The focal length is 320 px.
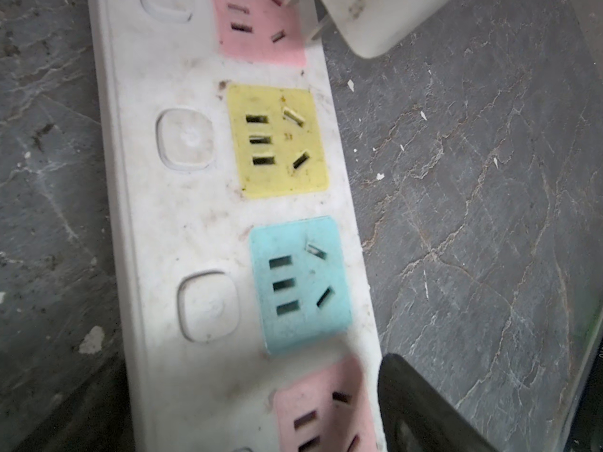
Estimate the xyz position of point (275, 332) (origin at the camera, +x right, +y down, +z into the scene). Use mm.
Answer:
(-8, 28, 93)

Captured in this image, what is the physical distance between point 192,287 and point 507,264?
22.6 cm

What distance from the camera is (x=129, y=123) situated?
75 mm

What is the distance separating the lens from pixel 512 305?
0.765 ft

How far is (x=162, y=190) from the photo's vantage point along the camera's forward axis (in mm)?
78

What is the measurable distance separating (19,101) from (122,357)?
7.9cm

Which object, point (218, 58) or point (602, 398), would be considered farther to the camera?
point (602, 398)

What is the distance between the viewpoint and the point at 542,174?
0.290 metres

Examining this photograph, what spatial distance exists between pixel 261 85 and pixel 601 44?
0.508 metres

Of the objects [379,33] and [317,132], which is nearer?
[379,33]

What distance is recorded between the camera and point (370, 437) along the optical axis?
0.359 feet

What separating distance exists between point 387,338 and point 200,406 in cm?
10.6

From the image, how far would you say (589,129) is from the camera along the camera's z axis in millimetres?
373

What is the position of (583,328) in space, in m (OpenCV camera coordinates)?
(0.212, 0.072, 0.289)

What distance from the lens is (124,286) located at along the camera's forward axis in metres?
0.073

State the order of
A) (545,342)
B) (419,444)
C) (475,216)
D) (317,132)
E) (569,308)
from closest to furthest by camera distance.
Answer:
1. (419,444)
2. (317,132)
3. (475,216)
4. (545,342)
5. (569,308)

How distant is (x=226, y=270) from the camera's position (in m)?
0.087

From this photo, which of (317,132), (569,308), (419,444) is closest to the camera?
(419,444)

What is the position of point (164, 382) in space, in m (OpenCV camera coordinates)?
(-0.032, 0.034, 0.075)

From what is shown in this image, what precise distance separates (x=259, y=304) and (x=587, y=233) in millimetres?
351

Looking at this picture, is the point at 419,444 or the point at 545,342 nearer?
the point at 419,444

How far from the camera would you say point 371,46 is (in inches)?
3.24

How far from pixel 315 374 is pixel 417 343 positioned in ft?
0.306
